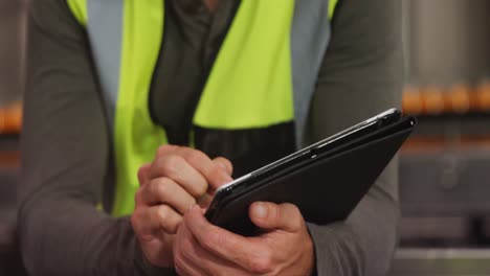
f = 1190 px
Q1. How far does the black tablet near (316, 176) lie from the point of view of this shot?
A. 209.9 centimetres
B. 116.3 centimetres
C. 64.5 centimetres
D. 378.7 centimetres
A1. B

